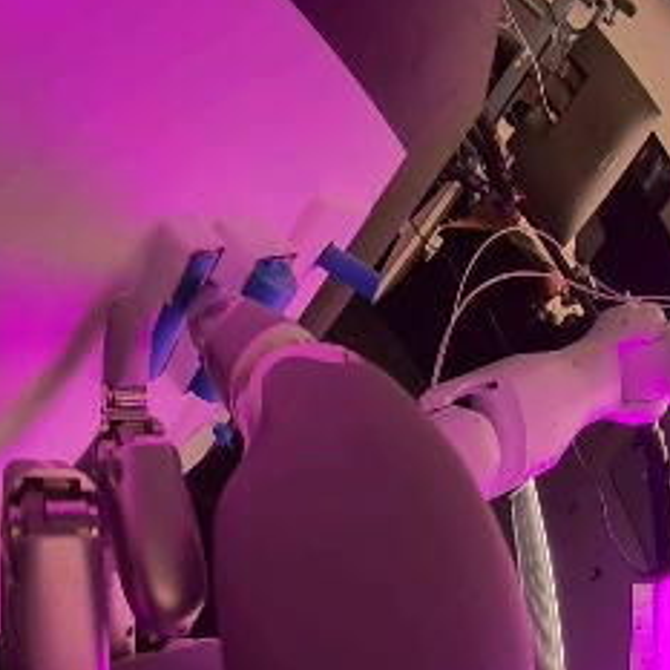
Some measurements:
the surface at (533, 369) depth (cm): 43.6
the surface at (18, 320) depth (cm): 7.4
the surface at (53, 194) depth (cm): 6.7
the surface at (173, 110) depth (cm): 8.7
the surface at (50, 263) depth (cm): 7.6
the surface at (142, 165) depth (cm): 8.8
